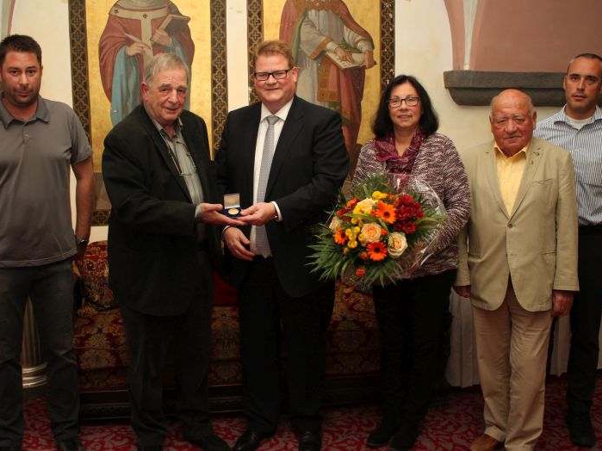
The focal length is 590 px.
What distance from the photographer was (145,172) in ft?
8.71

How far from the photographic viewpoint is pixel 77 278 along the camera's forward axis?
384 centimetres

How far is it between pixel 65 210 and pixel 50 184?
6.5 inches

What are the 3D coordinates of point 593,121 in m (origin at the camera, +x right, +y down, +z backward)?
(1.58, -0.56, -3.18)

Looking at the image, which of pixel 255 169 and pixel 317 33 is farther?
pixel 317 33

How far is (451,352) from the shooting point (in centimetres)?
377

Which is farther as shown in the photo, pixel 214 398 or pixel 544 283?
pixel 214 398

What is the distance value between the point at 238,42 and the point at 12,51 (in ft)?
6.03

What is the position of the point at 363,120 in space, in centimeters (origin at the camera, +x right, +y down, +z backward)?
(48, -81, -449)

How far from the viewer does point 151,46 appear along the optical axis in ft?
13.6

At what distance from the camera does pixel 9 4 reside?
3.91 m

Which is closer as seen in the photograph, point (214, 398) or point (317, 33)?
point (214, 398)

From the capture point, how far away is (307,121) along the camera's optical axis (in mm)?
2847

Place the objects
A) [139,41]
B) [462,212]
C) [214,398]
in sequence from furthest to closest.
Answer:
[139,41] > [214,398] > [462,212]

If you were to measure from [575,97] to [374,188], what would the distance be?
4.47 ft

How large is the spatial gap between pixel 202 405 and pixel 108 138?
1452 millimetres

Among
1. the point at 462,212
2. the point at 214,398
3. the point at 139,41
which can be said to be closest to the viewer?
the point at 462,212

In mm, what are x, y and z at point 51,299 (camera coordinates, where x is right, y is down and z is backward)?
(-1266, 378, -2952)

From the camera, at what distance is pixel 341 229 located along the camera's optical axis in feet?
8.41

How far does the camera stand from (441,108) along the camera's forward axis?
457 cm

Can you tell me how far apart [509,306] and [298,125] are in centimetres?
136

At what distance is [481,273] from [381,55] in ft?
7.18

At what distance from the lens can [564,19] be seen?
454 cm
